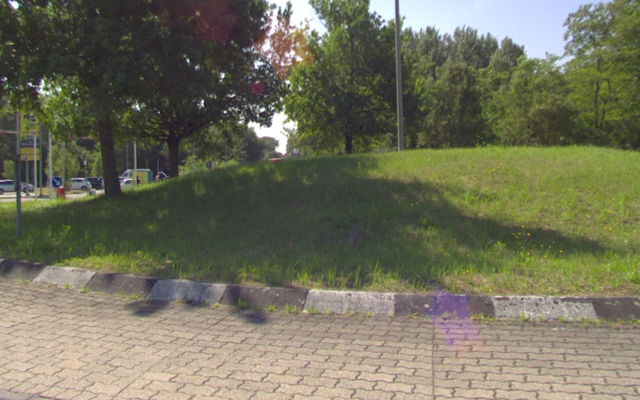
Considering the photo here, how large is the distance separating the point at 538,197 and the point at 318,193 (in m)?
3.66

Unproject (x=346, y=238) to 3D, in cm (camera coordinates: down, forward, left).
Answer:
(50, 775, -36)

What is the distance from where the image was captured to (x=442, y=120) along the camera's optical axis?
134 feet

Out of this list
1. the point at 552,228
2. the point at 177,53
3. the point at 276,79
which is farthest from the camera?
the point at 276,79

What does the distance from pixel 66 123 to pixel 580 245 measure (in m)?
17.1

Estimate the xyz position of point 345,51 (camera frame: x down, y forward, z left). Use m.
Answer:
(-6.69, 25.87, -1.19)

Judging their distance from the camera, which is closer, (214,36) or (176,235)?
(176,235)

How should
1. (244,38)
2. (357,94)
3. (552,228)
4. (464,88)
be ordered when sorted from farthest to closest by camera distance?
(464,88) > (357,94) > (244,38) > (552,228)

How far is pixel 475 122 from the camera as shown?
40.8 m

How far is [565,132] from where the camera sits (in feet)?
112

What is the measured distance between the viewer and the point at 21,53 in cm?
1112

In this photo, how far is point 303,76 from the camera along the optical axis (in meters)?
24.1

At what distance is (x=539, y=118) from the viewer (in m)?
34.7

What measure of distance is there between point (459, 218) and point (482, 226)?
420mm

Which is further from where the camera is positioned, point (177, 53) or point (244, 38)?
point (244, 38)

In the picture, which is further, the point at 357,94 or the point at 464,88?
the point at 464,88

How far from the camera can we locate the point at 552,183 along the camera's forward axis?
9.90 metres

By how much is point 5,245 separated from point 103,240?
1.26m

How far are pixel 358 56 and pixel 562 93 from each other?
676 inches

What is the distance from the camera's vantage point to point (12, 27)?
10.8 meters

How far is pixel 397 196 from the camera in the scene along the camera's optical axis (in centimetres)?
976

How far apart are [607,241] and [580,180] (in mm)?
2808

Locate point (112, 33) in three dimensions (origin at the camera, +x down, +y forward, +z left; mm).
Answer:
(-2744, 9281, 3517)
